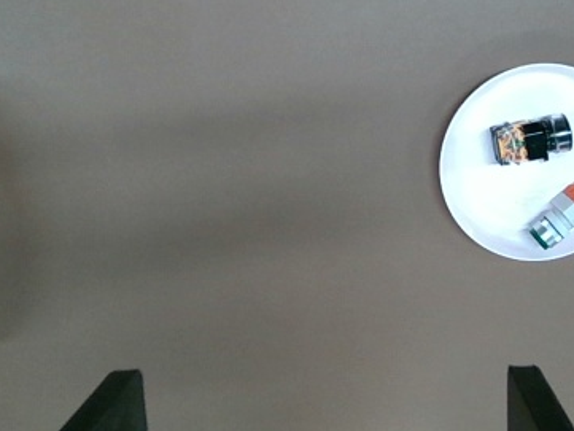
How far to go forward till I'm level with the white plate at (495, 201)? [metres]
About 0.412 m
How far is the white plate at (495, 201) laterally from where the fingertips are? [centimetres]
Right: 13.6 cm
